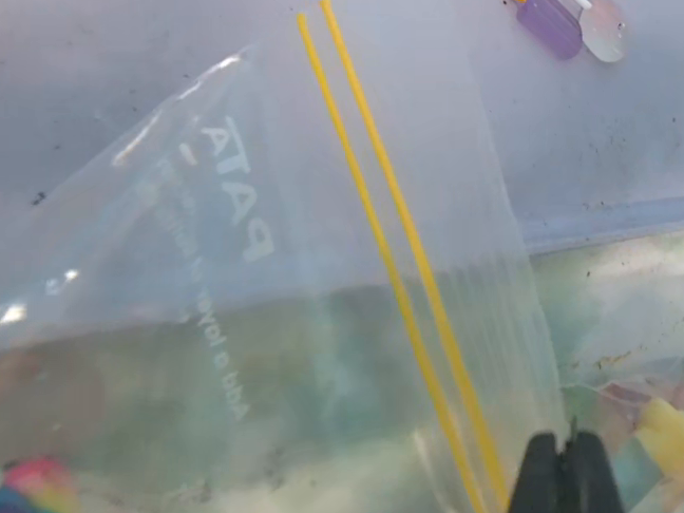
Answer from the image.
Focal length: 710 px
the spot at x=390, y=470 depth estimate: 7.4 in
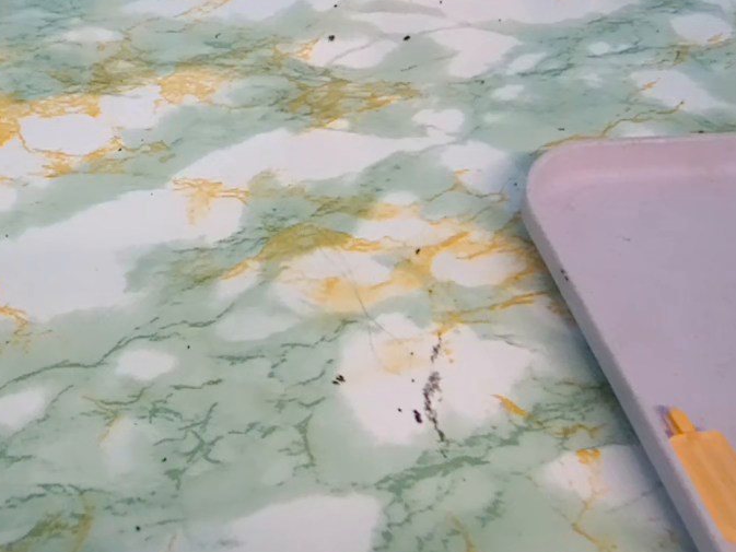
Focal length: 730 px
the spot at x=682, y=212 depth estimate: 12.0 in
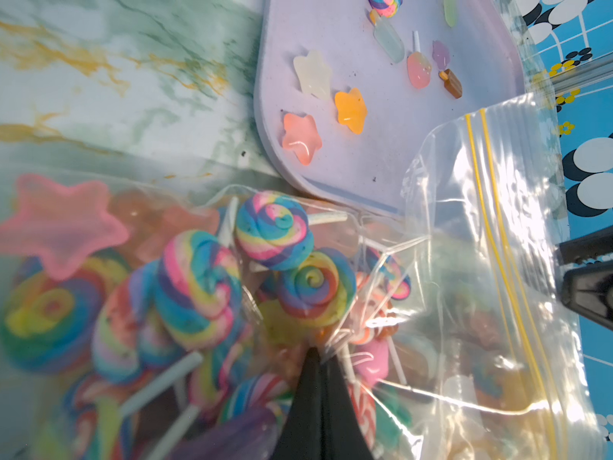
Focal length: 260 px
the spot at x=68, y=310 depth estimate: 2.5 in
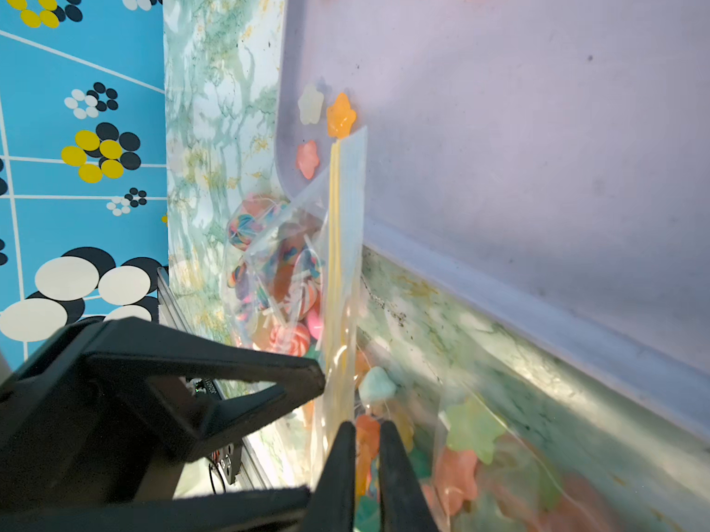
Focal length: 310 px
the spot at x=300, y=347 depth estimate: 7.6 in
